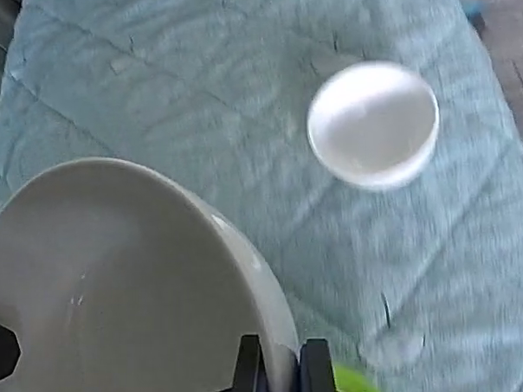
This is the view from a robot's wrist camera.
In this wrist-camera shot, is the white bowl at <372, 121> to the right or the left of the light blue quilted cloth at <180, 58>? right
Is the white bowl at <372, 121> more than 0.078 meters wide? Return a boolean. True
To bring the light blue quilted cloth at <180, 58> over to the white bowl at <372, 121>, does the robot need to move it down or up in the image? down
